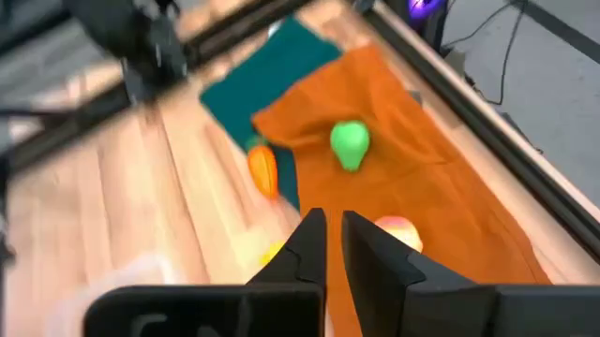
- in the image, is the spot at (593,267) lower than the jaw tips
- yes
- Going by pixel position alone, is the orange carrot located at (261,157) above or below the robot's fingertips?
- above
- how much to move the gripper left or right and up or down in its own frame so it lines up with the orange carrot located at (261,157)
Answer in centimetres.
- left by 6.1 centimetres / down by 7.2 centimetres
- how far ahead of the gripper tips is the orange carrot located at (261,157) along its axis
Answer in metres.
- 0.295 metres
